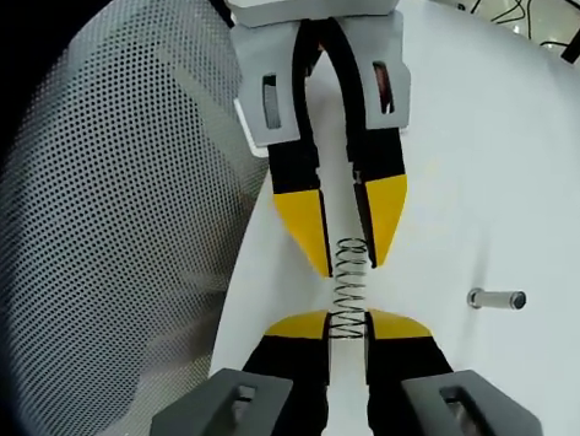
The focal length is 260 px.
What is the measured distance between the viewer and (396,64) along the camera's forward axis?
0.097 metres

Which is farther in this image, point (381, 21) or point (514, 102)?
point (514, 102)

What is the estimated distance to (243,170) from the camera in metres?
0.227

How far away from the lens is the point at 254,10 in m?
0.081

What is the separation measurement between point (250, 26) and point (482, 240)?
0.217 metres

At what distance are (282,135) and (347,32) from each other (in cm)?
5.7

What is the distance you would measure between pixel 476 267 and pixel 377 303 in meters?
0.086

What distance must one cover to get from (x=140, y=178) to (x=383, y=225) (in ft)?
0.508

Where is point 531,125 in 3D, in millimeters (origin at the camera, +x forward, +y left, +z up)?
(180, -261, 100)

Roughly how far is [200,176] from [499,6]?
287.6 centimetres

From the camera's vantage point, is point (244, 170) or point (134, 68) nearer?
point (134, 68)

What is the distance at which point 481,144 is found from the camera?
0.188 m

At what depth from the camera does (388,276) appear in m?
0.177

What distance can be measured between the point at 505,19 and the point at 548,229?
2491mm

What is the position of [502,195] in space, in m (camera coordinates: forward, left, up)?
(0.172, -0.184, 0.017)

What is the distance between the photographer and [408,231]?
0.183m

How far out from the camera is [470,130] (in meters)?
0.193

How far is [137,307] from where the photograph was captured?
0.544 feet

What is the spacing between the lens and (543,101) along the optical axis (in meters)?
0.183

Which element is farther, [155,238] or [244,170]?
[244,170]

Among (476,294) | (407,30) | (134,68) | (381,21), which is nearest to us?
(381,21)

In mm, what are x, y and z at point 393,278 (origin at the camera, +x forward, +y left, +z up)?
(176, -74, -45)

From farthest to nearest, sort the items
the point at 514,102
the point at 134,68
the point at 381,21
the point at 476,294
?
the point at 514,102
the point at 476,294
the point at 134,68
the point at 381,21
